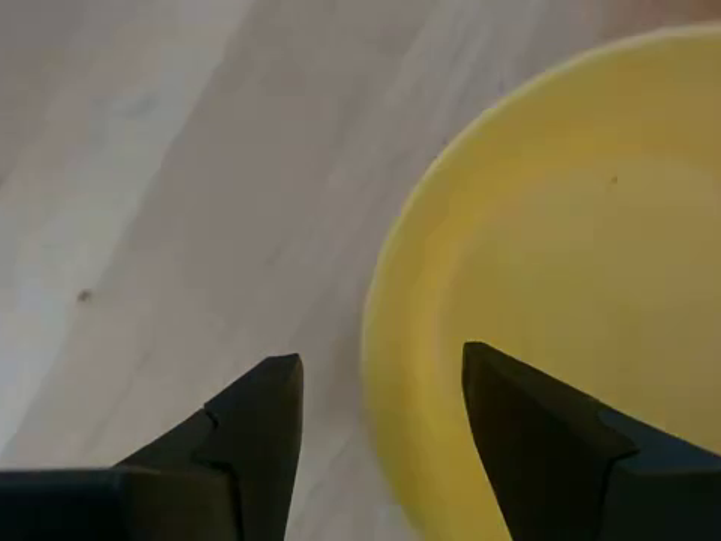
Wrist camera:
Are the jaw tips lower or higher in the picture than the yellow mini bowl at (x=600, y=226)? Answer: Lower
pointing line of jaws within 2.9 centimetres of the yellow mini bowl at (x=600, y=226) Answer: Nope
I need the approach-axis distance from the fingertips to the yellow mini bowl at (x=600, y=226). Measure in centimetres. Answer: 3.7 centimetres
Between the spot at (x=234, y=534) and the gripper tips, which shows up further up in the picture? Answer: The gripper tips
